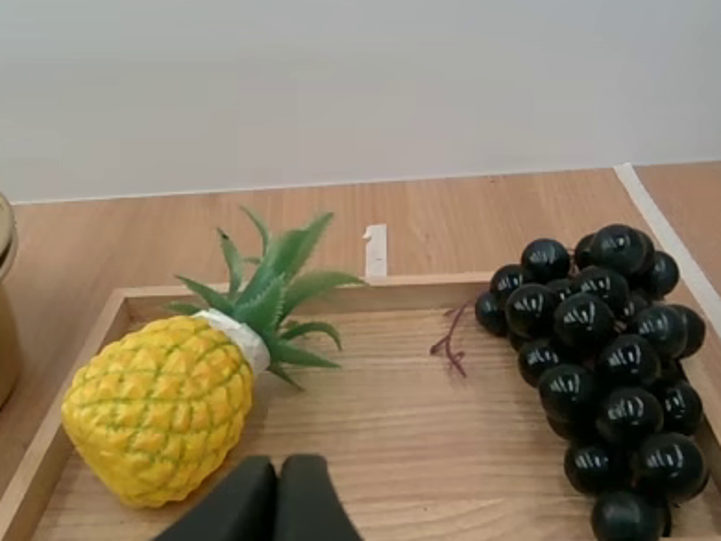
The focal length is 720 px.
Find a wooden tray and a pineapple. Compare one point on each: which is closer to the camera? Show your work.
Wooden tray: pixel (444, 462), depth ≈ 27.2 cm
Pineapple: pixel (154, 414), depth ≈ 23.3 cm
Compare the depths: 23.3 < 27.2
Closer to the camera: pineapple
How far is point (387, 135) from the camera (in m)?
0.47
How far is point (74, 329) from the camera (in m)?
0.37
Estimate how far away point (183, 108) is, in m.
0.46
